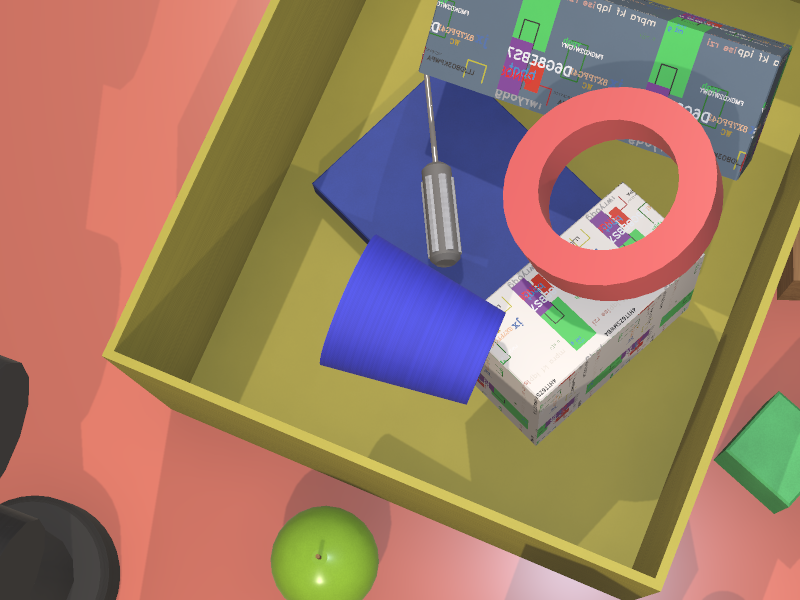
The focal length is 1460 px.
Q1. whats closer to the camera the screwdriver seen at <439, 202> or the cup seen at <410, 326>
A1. The cup.

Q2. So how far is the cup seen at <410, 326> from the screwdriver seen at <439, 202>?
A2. 6.5 inches.

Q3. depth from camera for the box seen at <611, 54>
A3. 32.3 inches.

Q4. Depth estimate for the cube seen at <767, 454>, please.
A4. 32.8 inches.

